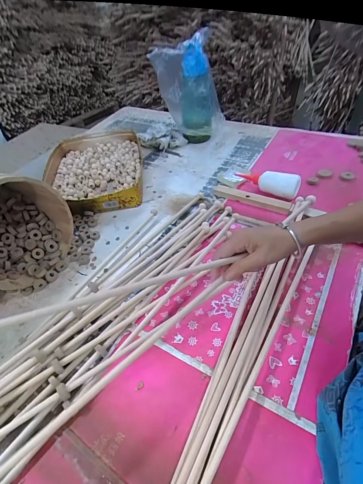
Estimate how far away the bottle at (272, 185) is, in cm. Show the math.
Opposite edges: (234, 175), (300, 184)
Real size: about 18.1 cm
Size in pixels = sqrt((300 - 234)^2 + (184 - 175)^2) = 67 px
Focal length: about 270 px
Depth = focal length * real size / size in pixels = 270 * 18.1 / 67 = 72.9 cm
